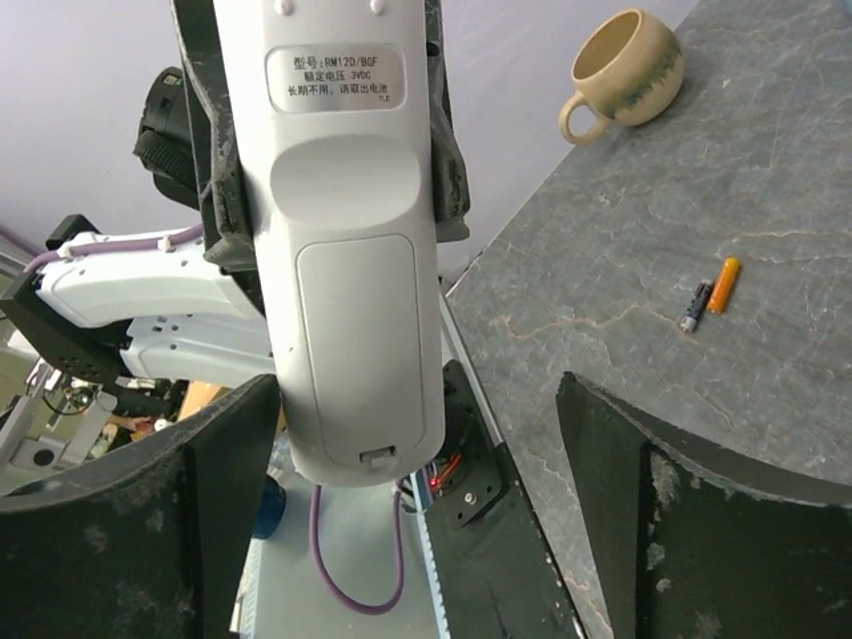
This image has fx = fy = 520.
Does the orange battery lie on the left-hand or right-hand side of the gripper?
Right

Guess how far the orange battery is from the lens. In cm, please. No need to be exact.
38 centimetres

